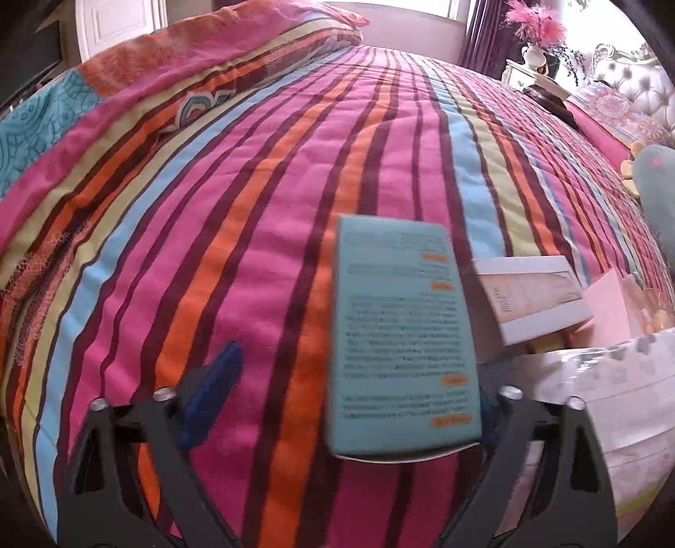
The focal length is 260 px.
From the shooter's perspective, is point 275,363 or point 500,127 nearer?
point 275,363

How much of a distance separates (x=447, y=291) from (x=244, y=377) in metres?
0.09

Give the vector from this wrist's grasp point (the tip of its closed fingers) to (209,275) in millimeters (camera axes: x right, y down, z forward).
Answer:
(-71, -34, 2)

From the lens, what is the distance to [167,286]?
12.7 centimetres

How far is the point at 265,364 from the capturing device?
0.11m

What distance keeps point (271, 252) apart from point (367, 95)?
0.29 m

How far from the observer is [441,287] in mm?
95

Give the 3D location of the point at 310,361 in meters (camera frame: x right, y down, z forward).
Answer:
(-0.012, 0.039, 0.112)

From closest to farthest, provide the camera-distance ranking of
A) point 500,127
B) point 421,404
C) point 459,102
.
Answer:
point 421,404, point 500,127, point 459,102

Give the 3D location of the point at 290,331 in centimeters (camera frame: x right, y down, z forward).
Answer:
(-2.2, 2.7, 11.9)

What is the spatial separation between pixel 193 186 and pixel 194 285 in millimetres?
94

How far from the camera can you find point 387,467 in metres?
0.09

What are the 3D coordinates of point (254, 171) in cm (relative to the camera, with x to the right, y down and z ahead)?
(-6.4, -8.1, 18.5)

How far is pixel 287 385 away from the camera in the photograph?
105 mm

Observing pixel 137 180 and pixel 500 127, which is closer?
pixel 137 180

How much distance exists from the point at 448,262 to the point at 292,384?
0.279 feet

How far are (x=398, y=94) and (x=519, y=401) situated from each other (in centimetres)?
40.4

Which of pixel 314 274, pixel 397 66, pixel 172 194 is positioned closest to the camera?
pixel 314 274

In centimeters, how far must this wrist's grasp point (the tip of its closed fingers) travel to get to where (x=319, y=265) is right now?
4.2

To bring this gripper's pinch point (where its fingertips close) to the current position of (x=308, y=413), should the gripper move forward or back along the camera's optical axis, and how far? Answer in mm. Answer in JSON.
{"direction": "back", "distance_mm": 31}

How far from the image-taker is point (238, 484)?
7.8 cm

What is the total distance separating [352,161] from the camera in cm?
19.6

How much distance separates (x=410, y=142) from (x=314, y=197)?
12.6 cm

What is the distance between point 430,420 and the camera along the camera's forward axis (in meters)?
0.07

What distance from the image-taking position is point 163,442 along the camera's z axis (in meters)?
0.05

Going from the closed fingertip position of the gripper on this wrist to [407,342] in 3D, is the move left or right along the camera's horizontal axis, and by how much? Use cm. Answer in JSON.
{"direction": "right", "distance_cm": 2.4}

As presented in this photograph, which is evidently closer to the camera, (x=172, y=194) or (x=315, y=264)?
(x=315, y=264)
